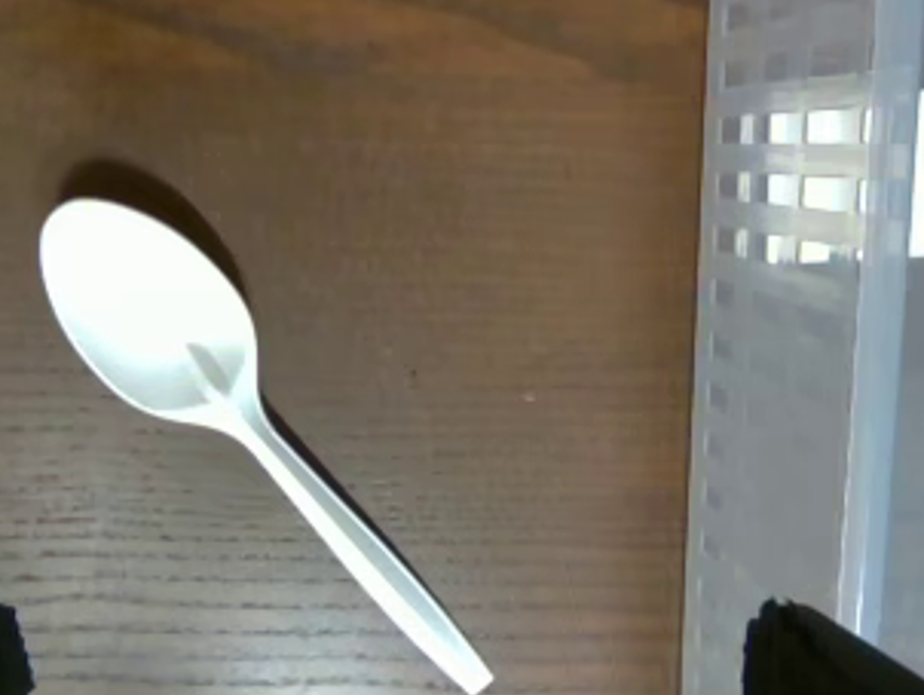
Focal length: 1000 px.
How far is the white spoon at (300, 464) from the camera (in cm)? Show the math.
Real size: about 13.9 cm
Edge pixels: (53, 217), (436, 600)
Size in pixels = sqrt((436 - 53)^2 + (600 - 217)^2) = 542 px
Depth = focal length * real size / size in pixels = 1000 * 13.9 / 542 = 25.6 cm
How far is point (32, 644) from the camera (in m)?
0.249
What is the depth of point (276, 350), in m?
0.248
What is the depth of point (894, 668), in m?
0.077
